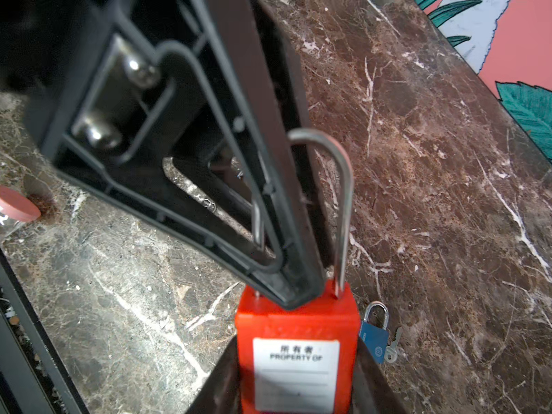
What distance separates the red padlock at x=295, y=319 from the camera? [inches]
Around 2.7 in.
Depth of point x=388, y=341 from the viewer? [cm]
Point x=388, y=341 sits about 27.5 cm away.
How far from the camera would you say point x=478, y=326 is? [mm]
It's roughly 289 mm from the lens.
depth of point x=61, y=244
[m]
Around 0.274 m.
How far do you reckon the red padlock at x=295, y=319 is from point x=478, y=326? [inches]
Straight line: 14.4 in.
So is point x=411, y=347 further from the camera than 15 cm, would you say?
Yes.
